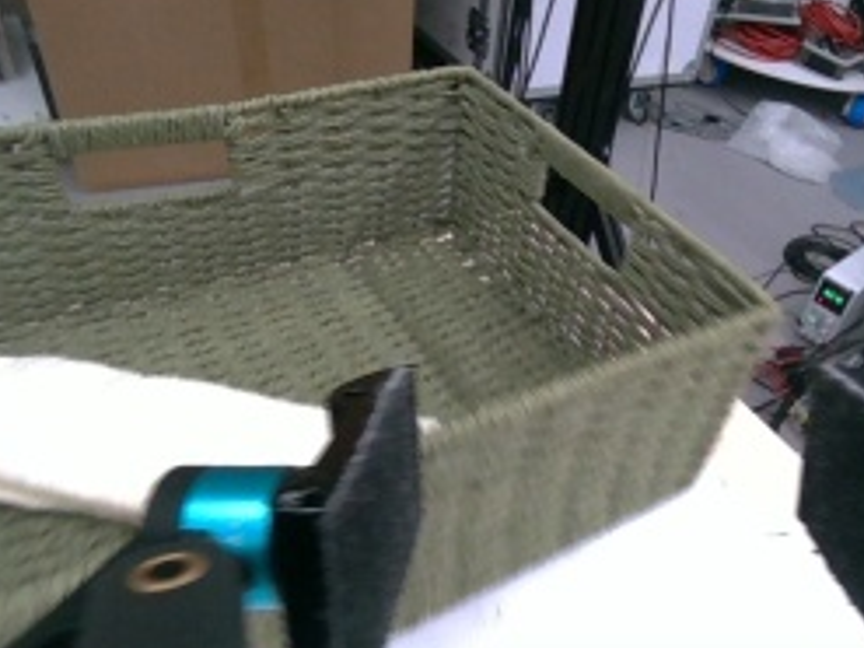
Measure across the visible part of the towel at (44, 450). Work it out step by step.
Actual size ≈ 6.7 cm
Opposite edges: (31, 507), (65, 360)
Size in pixels = sqrt((65 - 31)^2 + (507 - 360)^2) = 151 px
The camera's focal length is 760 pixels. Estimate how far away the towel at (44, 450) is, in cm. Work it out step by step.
Depth = focal length * actual size / size in pixels = 760 * 6.7 / 151 = 33.7 cm
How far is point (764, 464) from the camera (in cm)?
43.4
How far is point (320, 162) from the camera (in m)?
0.441
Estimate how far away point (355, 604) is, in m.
0.076
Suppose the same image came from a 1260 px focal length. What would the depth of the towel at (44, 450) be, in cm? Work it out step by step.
Depth = focal length * actual size / size in pixels = 1260 * 6.7 / 151 = 55.9 cm
